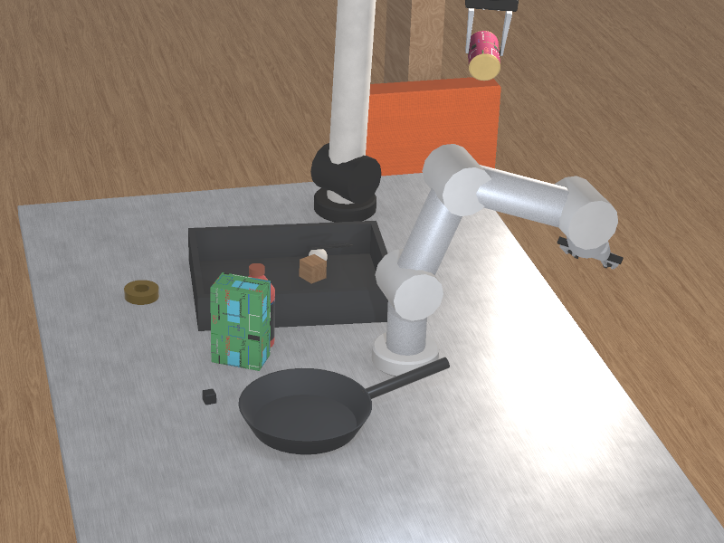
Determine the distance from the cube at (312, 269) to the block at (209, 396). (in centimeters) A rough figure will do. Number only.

50

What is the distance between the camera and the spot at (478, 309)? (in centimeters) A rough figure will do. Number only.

348

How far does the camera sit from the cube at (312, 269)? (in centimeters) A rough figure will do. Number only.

353

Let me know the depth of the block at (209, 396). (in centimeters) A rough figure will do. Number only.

313

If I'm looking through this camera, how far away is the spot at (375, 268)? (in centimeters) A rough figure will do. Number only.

361

